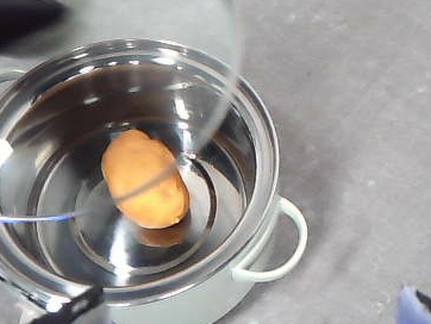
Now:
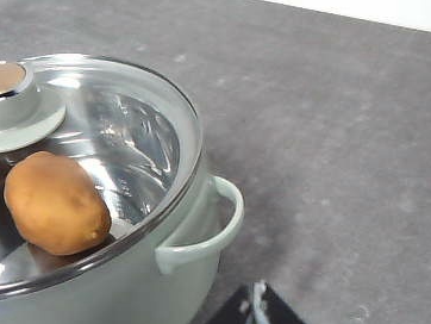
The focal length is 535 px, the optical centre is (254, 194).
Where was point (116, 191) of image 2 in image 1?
[194, 159]
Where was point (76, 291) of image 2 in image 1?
[173, 301]
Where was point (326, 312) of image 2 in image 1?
[355, 293]
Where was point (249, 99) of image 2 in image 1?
[317, 46]
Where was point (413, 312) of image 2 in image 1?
hidden
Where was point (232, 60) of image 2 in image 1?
out of view
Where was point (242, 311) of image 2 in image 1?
on the gripper
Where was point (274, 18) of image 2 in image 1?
out of view
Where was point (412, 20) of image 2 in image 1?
out of view
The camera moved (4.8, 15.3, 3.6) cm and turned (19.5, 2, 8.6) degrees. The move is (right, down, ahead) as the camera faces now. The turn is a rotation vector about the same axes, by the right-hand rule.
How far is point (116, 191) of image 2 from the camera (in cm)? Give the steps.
Match in image 1: (194, 159)
Lens distortion: small
Without the rotation = (194, 159) rotated by (-19.5, -2, -8.6) degrees = (182, 356)
Disparity in y = 356 - 191 = 165 px
Pixels from centre = 356 - 194 = 162 px
Depth = (focal length · move down - pixels from centre · move ahead) / disparity = (535 · 15.3 - 162 · 3.6) / 165 = (8185.5 - 583.2) / 165 = 7602.3 / 165 = 46.1 cm
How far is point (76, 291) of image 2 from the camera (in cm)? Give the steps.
Match in image 1: (173, 301)
Lens distortion: small
Without the rotation = (173, 301) rotated by (-19.5, -2, -8.6) degrees = (175, 529)
Disparity in y = 529 - 291 = 238 px
Pixels from centre = 529 - 194 = 335 px
Depth = (focal length · move down - pixels from centre · move ahead) / disparity = (535 · 15.3 - 335 · 3.6) / 238 = (8185.5 - 1206) / 238 = 6979.5 / 238 = 29.3 cm
